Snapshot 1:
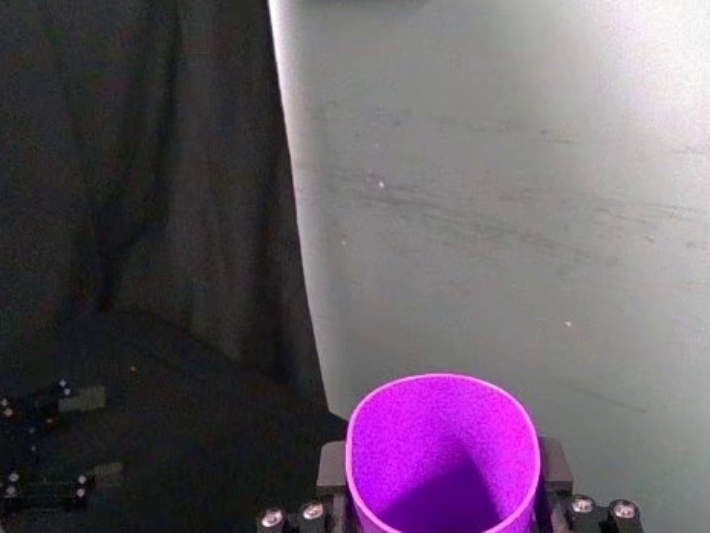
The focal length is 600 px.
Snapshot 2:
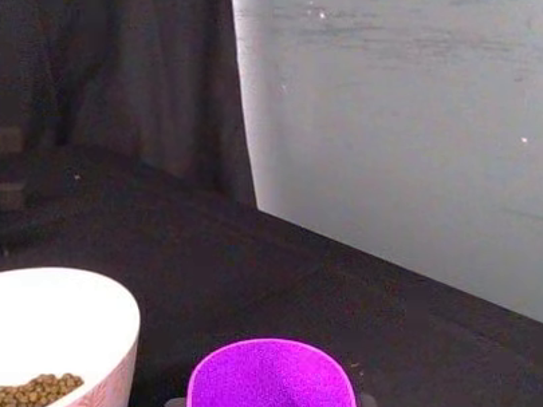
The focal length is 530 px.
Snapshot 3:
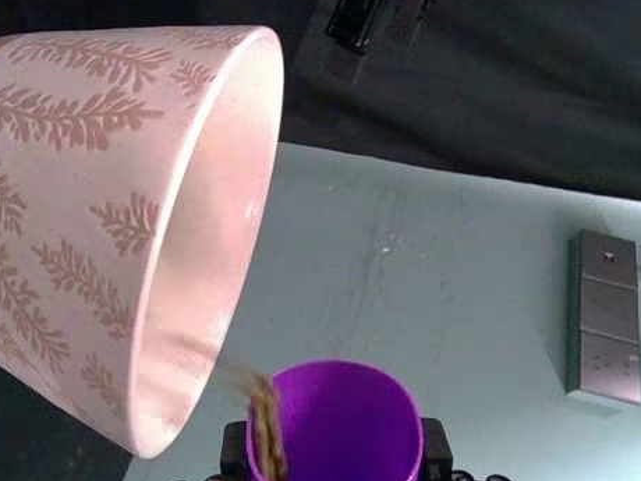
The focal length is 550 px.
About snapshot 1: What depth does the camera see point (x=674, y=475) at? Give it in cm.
72 centimetres
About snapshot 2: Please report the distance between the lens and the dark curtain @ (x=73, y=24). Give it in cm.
83 centimetres
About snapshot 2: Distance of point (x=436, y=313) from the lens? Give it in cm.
37 centimetres
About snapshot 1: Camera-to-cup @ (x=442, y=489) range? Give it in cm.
18 centimetres
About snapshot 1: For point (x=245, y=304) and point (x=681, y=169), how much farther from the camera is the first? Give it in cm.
42 centimetres
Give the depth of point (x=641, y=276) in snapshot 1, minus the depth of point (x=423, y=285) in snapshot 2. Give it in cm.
28 centimetres
